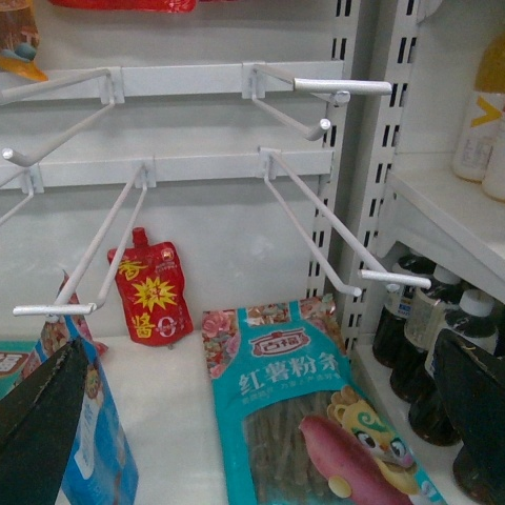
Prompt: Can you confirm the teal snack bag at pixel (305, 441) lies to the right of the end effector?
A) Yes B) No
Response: A)

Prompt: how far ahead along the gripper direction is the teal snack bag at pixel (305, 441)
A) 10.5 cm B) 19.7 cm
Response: B)

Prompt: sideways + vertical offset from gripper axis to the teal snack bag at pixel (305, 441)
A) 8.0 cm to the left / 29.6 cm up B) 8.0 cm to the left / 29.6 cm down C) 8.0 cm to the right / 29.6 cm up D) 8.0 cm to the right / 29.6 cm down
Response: D)

